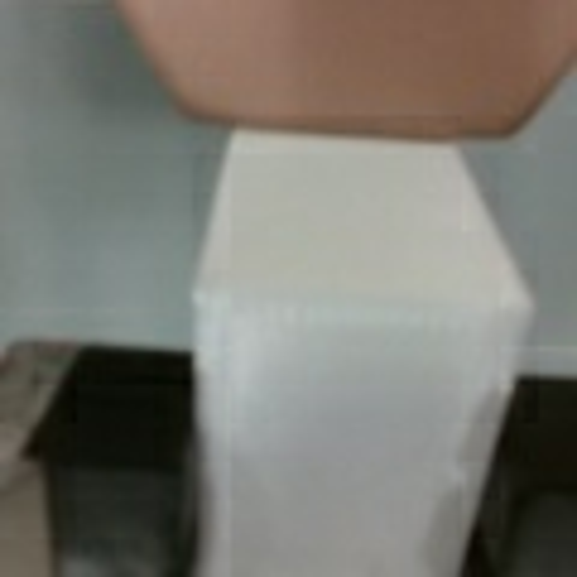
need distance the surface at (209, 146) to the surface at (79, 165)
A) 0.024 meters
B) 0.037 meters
B)
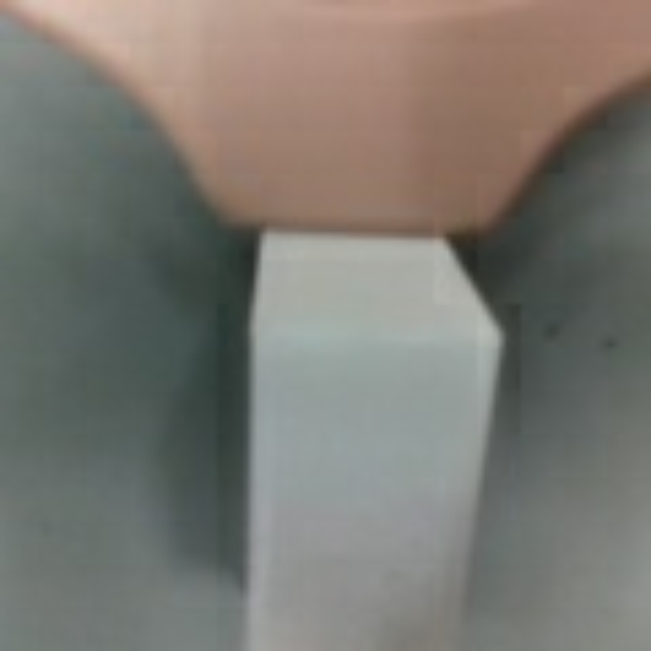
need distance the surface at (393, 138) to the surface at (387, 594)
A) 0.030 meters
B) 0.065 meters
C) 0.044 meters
C)
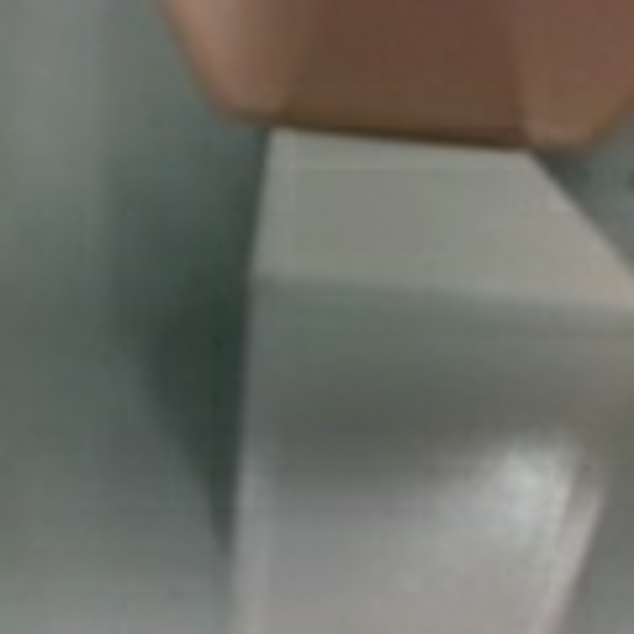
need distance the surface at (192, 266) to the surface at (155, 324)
0.008 meters
